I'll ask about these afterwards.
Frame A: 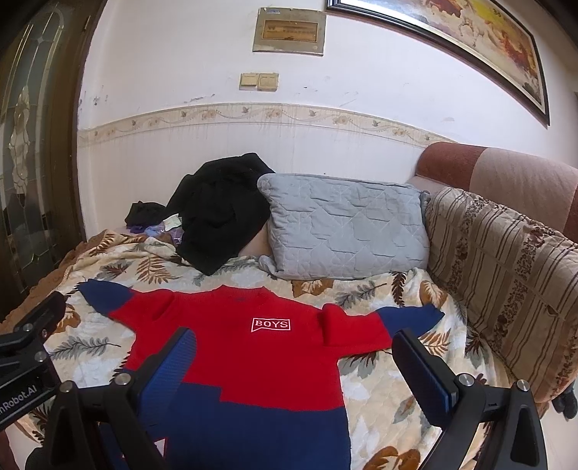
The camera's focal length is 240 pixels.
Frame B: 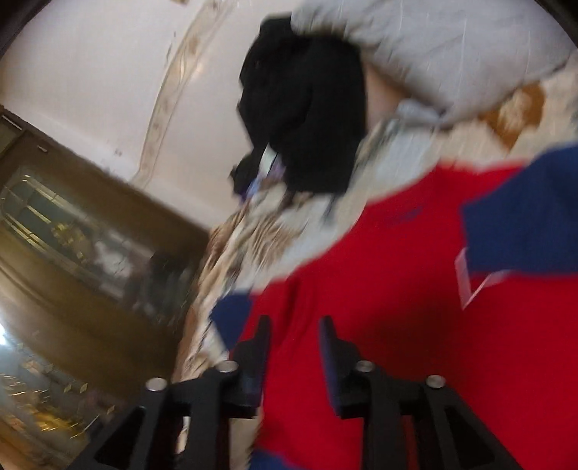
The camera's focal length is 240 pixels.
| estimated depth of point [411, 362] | 0.153 meters |
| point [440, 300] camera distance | 0.163 meters |
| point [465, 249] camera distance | 0.164 meters |
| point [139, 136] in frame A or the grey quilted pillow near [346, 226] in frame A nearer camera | The grey quilted pillow near [346, 226] in frame A |
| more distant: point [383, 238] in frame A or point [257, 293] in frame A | Point [383, 238] in frame A |
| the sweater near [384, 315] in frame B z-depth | 0.200 meters |
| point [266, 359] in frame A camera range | 0.404 meters |
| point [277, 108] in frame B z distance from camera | 0.457 meters |
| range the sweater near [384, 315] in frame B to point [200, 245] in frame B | 1.179 meters |
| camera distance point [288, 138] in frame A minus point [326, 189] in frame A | 0.239 meters |
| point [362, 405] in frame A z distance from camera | 0.311 meters |
